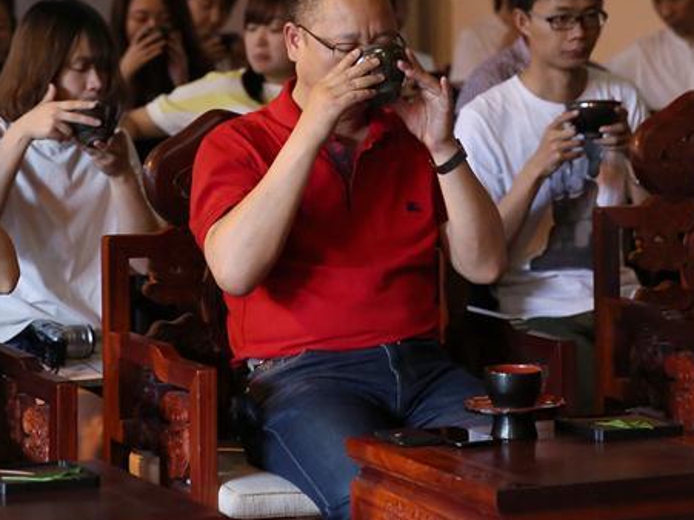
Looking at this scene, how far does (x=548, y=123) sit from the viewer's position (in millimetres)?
5937

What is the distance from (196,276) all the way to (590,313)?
937 mm

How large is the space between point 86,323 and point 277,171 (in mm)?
1064

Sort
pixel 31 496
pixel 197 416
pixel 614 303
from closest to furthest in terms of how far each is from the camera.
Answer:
pixel 31 496 < pixel 197 416 < pixel 614 303

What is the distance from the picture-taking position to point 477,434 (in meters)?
3.99

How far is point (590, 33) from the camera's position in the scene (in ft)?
19.5

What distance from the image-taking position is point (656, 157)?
5432 mm

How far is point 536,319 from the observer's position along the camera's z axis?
5.70 meters

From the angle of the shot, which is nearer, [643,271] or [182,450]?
[182,450]

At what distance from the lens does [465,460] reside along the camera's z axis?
12.3ft

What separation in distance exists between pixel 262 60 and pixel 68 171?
5.70 ft

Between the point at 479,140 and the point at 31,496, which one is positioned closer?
the point at 31,496

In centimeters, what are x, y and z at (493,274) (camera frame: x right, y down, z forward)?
(20, 2, 478)

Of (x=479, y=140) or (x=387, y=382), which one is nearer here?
(x=387, y=382)

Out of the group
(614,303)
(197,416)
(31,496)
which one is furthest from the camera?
(614,303)

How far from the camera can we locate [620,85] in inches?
244

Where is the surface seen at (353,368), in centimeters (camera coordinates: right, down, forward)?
(1, 15, 461)

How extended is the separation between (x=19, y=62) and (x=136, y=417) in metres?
1.03

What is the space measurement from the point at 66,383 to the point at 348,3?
26.0 inches

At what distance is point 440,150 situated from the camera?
182 inches

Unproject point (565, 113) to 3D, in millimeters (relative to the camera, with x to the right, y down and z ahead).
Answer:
(351, -236, 5499)

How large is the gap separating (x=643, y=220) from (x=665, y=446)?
62.3 inches

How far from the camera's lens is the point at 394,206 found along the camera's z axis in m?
4.79
